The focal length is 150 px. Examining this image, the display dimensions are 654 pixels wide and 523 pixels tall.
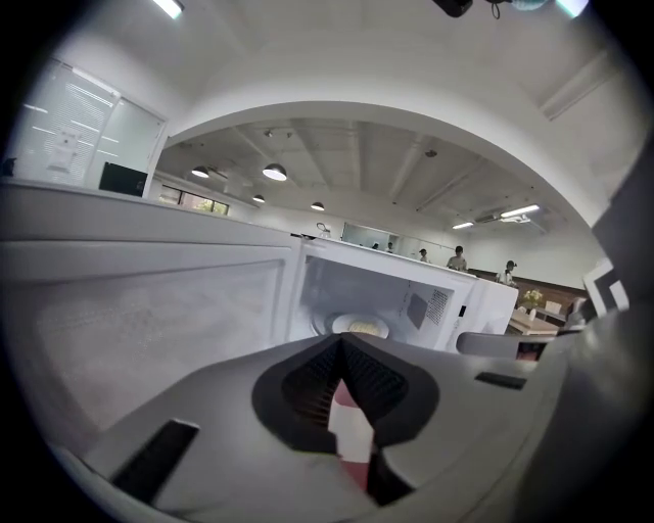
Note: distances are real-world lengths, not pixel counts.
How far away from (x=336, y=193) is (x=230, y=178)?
3.415m

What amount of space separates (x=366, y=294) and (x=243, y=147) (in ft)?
13.224

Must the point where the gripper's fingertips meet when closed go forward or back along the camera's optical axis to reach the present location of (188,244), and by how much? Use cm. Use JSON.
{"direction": "back", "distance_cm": 3.2}

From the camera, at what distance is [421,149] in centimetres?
215.2

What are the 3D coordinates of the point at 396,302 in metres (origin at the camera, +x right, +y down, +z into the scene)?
(0.228, 0.151, 0.506)

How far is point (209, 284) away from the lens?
10.6cm

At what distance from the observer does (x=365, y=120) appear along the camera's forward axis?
1026 mm

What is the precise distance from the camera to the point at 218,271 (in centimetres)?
11.2

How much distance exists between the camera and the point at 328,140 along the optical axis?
2618 mm

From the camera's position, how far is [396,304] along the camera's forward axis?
506 mm

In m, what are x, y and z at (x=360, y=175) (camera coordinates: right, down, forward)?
(0.744, -2.218, 3.697)

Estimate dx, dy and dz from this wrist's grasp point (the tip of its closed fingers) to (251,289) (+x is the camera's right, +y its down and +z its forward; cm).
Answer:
(-10.1, -1.9, 5.6)

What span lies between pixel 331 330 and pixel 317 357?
0.935 ft

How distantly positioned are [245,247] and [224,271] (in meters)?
0.029

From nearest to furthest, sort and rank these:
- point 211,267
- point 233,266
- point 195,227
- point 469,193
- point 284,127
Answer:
point 195,227, point 211,267, point 233,266, point 284,127, point 469,193

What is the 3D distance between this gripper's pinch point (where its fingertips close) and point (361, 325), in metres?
0.297

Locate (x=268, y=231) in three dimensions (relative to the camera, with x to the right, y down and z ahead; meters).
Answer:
(-0.070, -0.032, 0.162)

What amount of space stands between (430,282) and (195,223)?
31.1 centimetres

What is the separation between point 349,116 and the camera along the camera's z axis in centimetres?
103.2

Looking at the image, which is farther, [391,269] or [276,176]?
[276,176]

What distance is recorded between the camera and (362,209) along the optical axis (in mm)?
4844

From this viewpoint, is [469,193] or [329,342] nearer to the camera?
[329,342]

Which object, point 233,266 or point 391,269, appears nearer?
point 233,266

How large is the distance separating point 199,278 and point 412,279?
280 mm

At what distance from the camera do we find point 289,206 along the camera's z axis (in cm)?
491.6

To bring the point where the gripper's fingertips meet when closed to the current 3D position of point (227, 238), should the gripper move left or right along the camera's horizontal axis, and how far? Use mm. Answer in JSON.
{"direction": "left", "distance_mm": 93}

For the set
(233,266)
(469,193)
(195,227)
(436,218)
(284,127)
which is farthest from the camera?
(436,218)
